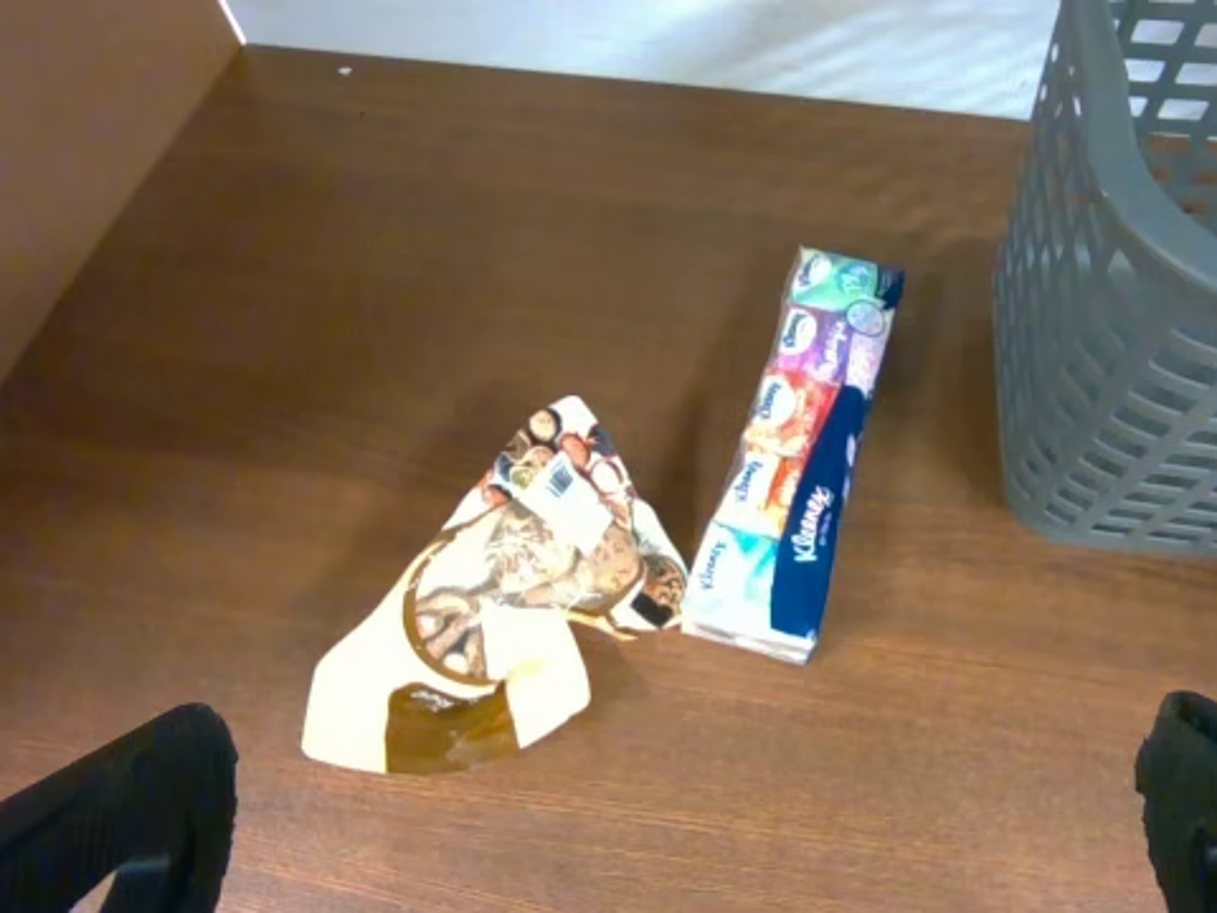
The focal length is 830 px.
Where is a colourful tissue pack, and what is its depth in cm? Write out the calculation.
Location: (764, 561)
Endpoints: (740, 439), (853, 467)
Span in the image = sqrt((853 - 740)**2 + (467 - 439)**2) = 116 px
True span ~ 6.7 cm
Depth = focal length * true span / span in the image = 830 * 6.7 / 116 = 47.9 cm
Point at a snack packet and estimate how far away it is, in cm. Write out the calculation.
Location: (450, 683)
Endpoints: (383, 773), (630, 486)
Span in the image = sqrt((630 - 383)**2 + (773 - 486)**2) = 379 px
True span ~ 19.3 cm
Depth = focal length * true span / span in the image = 830 * 19.3 / 379 = 42.3 cm
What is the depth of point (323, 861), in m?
0.42
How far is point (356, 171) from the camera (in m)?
0.67
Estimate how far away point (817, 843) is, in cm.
42.7
